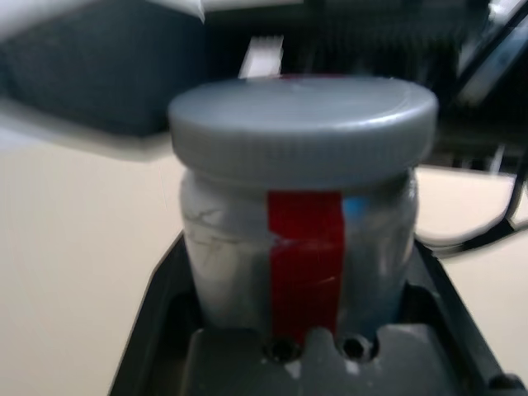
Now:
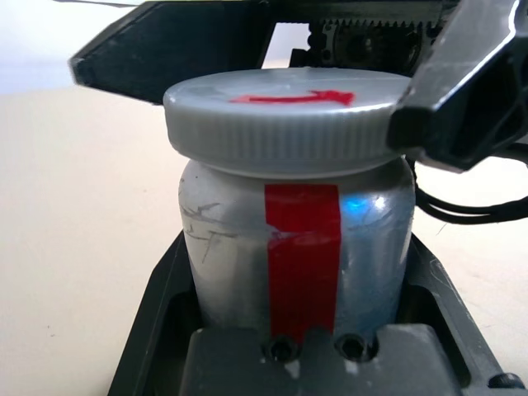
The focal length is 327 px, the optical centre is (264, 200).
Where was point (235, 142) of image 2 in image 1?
moved
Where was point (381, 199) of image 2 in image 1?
moved
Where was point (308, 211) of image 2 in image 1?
moved
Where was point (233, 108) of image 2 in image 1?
moved
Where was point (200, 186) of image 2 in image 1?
moved
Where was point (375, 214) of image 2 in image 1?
moved
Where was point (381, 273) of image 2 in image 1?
on the gripper
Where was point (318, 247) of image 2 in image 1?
moved
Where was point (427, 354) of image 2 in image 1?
on the gripper
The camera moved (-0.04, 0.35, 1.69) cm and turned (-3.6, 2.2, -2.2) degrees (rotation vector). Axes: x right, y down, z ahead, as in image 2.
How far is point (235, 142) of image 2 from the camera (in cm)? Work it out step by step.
In image 1: it moved, so can't triangulate
Estimated depth: about 6.2 cm
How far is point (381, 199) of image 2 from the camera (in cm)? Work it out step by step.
In image 1: it moved, so can't triangulate
Estimated depth: about 6.8 cm
